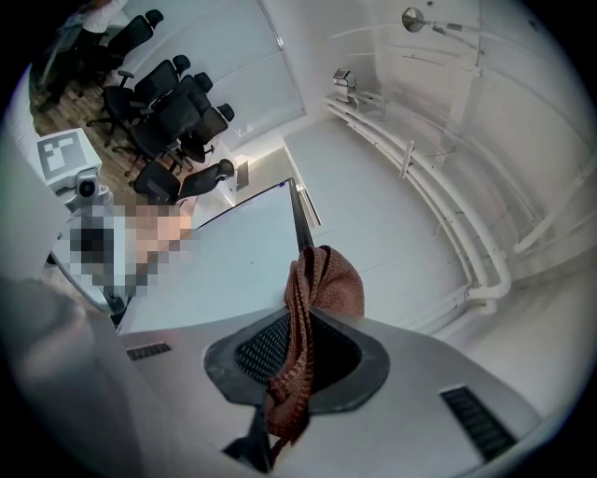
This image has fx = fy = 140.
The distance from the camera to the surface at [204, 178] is 1264 millimetres.
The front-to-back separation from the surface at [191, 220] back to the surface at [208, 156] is 954 millimetres.
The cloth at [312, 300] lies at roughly 103 millimetres from the camera.
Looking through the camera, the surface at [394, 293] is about 1013 millimetres away.
